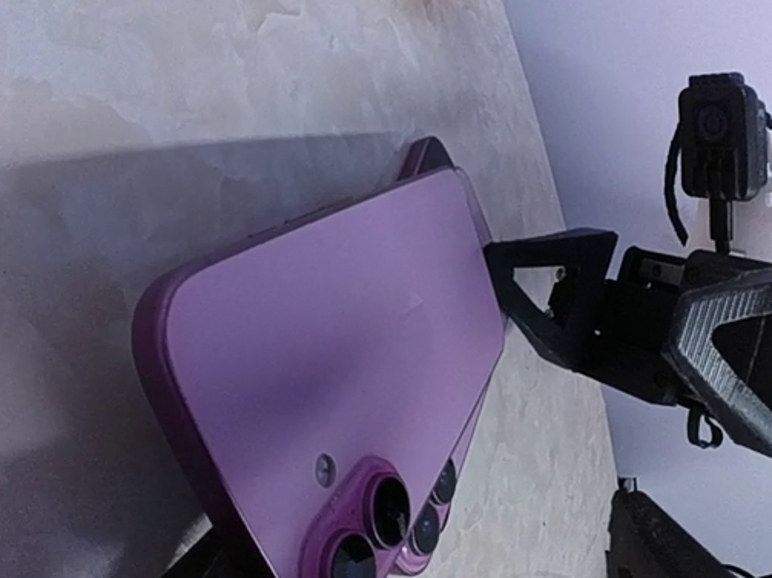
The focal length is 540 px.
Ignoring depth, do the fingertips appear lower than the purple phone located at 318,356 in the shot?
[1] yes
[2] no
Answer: 1
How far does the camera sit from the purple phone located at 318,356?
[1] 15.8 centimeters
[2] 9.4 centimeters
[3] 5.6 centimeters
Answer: 2
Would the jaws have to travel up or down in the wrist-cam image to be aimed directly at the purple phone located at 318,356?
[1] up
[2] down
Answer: 1
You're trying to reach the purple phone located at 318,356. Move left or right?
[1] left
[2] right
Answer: 1
